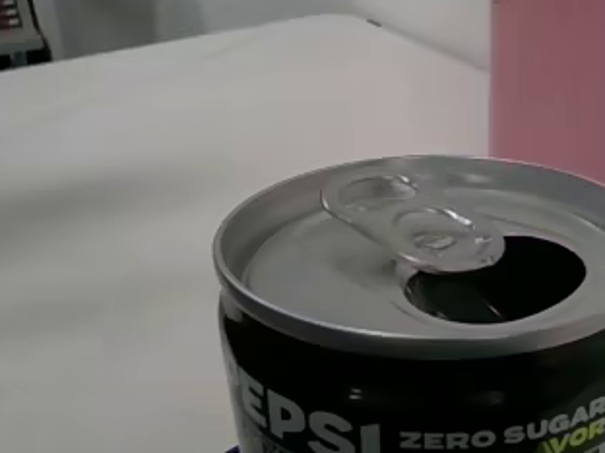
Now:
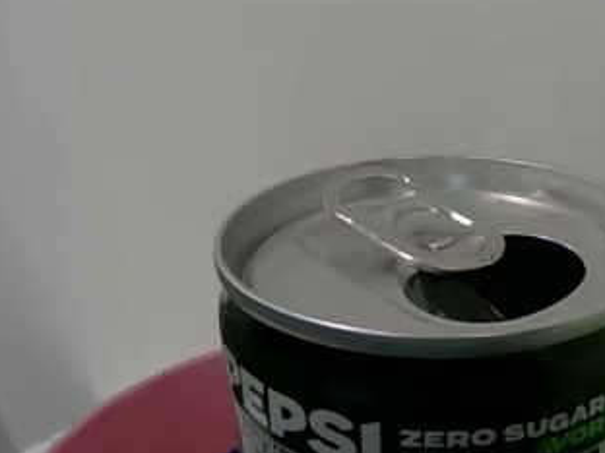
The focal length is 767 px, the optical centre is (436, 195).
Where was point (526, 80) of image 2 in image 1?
out of view
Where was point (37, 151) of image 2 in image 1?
out of view
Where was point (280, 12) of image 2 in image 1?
out of view
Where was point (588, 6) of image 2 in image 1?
out of view
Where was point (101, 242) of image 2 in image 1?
out of view
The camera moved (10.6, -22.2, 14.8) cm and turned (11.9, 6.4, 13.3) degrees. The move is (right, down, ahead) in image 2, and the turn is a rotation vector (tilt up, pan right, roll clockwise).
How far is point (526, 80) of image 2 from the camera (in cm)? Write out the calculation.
Same point in image 1: out of view, so can't triangulate
Depth ~ 27.0 cm
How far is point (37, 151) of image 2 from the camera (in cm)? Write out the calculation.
Same point in image 1: out of view, so can't triangulate
Depth ~ 62.3 cm
